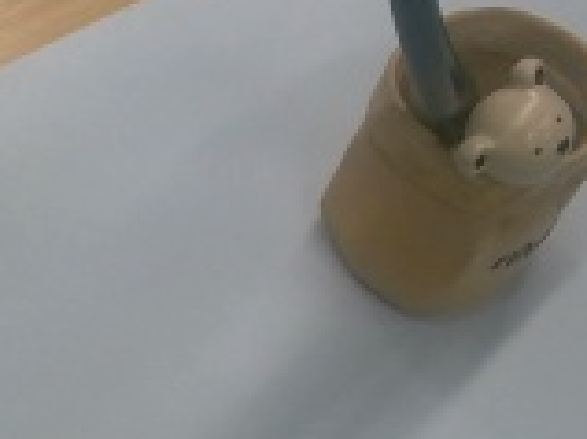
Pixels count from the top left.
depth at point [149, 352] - 267 mm.
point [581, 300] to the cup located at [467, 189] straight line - 97 mm.
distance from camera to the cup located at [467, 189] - 237 mm.
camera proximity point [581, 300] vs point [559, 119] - Point [559, 119].
